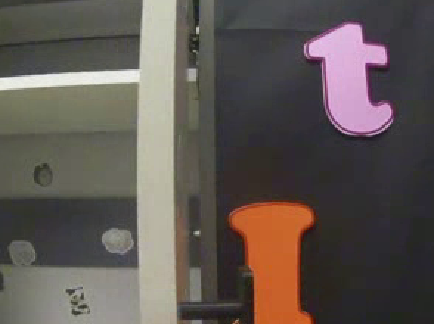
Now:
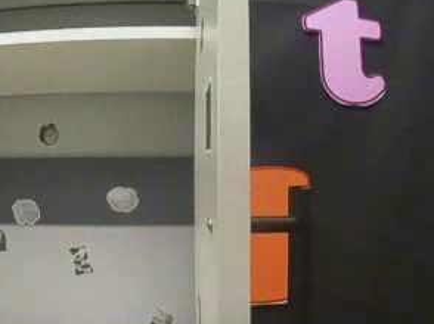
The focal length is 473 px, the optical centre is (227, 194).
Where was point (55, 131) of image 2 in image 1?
[49, 172]
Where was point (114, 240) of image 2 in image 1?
[110, 281]
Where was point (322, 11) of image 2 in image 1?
[325, 37]
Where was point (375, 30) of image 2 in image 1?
[381, 55]
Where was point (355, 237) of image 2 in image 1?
[363, 272]
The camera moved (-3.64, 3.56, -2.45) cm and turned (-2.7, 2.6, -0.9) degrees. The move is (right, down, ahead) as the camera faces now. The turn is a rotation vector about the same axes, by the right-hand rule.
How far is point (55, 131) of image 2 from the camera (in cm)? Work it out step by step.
Same point in image 1: (49, 172)
Lens distortion: too large to triangulate
Depth ≈ 71.3 cm
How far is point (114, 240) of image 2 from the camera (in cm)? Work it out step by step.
Same point in image 1: (110, 281)
Lens distortion: too large to triangulate
Depth ≈ 72.1 cm
